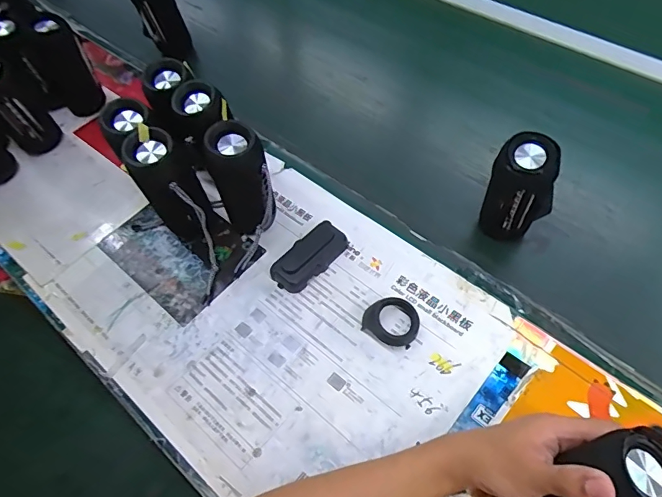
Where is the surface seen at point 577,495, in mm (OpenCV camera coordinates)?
(175, 176, 302)

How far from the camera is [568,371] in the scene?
1.566 ft

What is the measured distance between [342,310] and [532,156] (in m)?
0.281

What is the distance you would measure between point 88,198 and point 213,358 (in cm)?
35.7

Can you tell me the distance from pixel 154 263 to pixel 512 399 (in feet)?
1.592

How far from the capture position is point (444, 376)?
0.493m

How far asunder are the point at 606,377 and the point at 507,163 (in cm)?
25.8

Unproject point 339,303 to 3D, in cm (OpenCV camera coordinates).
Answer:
(1.1, 7.0, 56.0)

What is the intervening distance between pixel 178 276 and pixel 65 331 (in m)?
0.152

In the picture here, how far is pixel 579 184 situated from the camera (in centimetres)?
62.7

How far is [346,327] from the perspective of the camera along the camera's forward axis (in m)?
0.542

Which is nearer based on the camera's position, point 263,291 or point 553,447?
point 553,447

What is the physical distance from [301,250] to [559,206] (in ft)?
1.127

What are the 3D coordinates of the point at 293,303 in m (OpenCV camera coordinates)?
(-0.047, 0.070, 0.567)

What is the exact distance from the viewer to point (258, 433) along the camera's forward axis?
483 mm

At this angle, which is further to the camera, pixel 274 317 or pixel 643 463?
pixel 274 317

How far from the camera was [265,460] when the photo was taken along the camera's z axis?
0.469 m

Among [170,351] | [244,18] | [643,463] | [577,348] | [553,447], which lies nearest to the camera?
[643,463]

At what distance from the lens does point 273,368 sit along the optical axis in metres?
0.522

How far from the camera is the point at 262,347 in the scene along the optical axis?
53.8 cm

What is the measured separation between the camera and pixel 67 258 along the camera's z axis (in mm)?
656

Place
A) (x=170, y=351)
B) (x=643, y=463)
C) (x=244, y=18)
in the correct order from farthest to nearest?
(x=244, y=18) → (x=170, y=351) → (x=643, y=463)

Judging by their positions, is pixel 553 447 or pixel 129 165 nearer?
pixel 553 447
